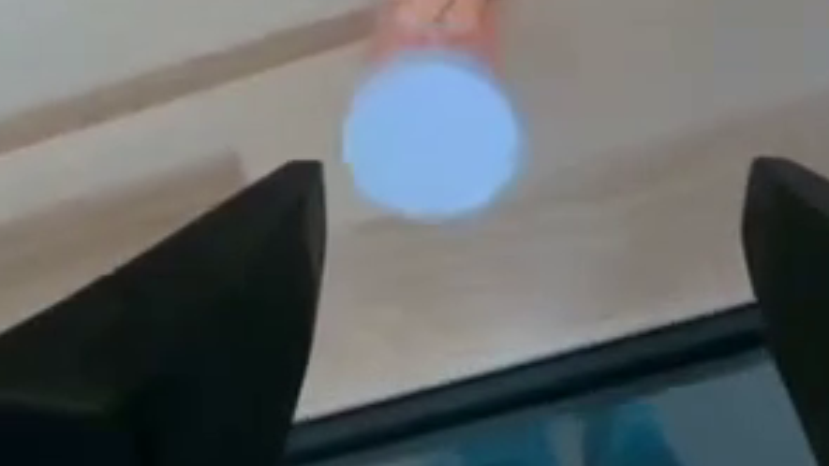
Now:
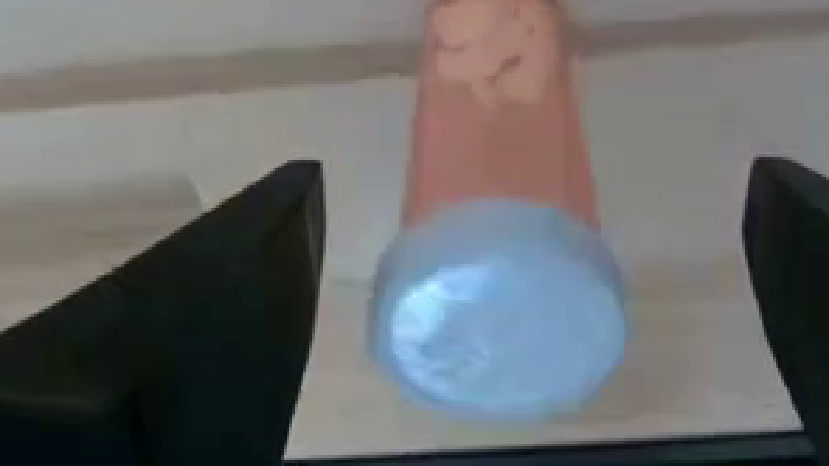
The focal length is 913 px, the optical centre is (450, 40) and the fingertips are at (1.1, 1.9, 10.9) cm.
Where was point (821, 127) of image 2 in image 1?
[703, 16]
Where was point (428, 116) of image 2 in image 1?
[392, 58]
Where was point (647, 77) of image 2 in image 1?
out of view
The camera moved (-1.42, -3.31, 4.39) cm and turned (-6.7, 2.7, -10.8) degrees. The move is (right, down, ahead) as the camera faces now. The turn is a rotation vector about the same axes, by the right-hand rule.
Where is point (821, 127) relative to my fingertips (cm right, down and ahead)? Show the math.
Match in image 1: (703, 16)
Lens distortion: small
Without the rotation = (703, 16) rotated by (6.7, -2.7, 10.8) degrees = (669, -46)
Disparity in y = -46 − 127 = -173 px
Pixels from centre = -46 − 40 = -86 px
Depth = (focal length × move down − pixels from centre × move ahead) / disparity = (913 × (-3.31) − (-86) × 4.39) / (-173) = (-3022.03 − (-377.54)) / (-173) = -2644.49 / (-173) = 15.3 cm
Right of the camera = (x − centre x) × depth / focal length = (821 − 450) × 15.3 / 913 = 6.2 cm
Down from the camera = (y − centre y) × depth / focal length = (127 − 40) × 15.3 / 913 = 1.5 cm
From the fingertips = (right, down, depth) − fingertips = (6.2, 1.5, 15.3) − (1.1, 1.9, 10.9) = (5.1, -0.4, 4.4) cm
Between the fingers? no
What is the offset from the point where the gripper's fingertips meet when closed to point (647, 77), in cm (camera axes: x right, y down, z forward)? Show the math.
Match in image 1: out of view, so can't triangulate
Depth ≈ 14.8 cm
Right of the camera = (x − centre x) × depth / focal length = (647 − 450) × 14.8 / 913 = 3.2 cm
Down from the camera = (y − centre y) × depth / focal length = (77 − 40) × 14.8 / 913 = 0.6 cm
From the fingertips = (right, down, depth) − fingertips = (3.2, 0.6, 14.8) − (1.1, 1.9, 10.9) = (2.1, -1.3, 3.9) cm
Between the fingers? no
